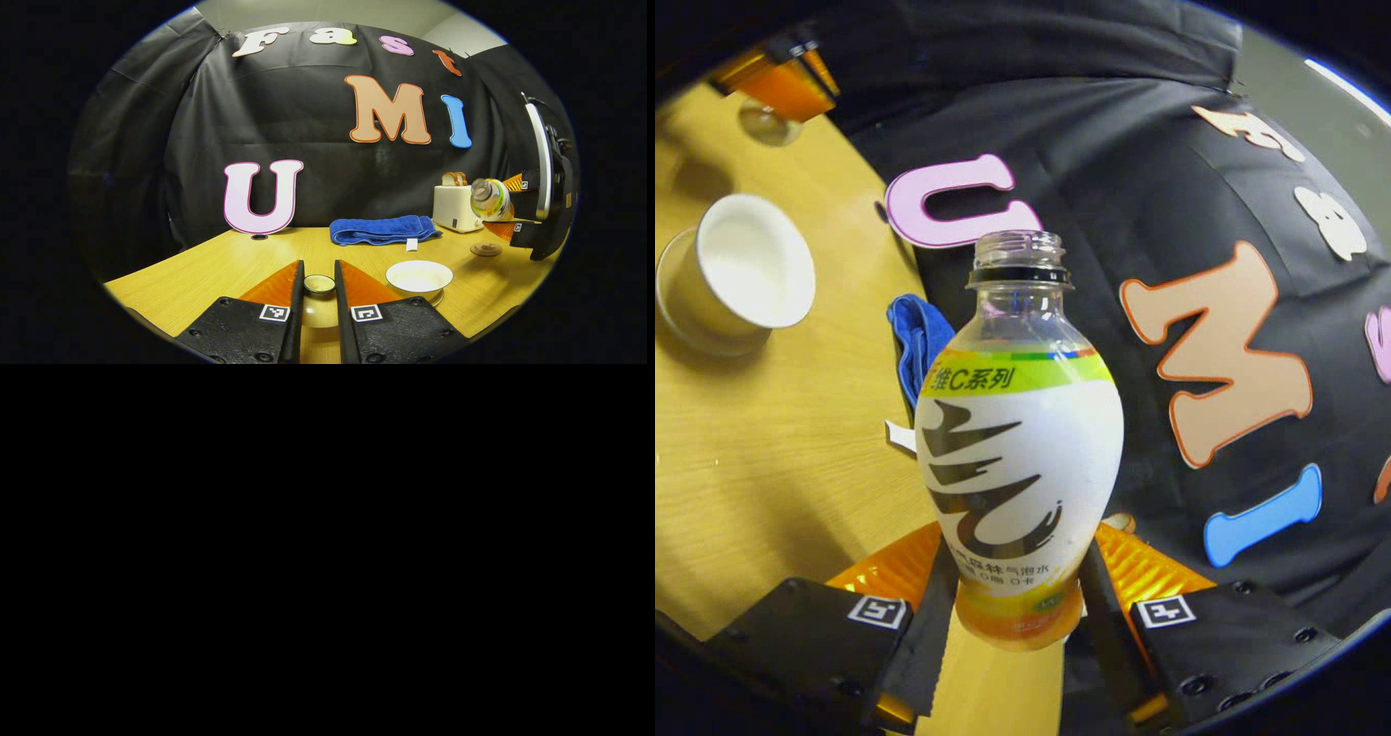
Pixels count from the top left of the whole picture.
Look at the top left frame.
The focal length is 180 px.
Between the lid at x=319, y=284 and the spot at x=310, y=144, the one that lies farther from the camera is the spot at x=310, y=144.
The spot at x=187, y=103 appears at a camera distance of 19.9 inches.
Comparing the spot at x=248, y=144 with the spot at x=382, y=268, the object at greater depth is the spot at x=248, y=144.
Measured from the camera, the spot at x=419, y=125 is 23.9 inches away.
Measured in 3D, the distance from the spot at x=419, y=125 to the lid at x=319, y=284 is 28.6 inches.
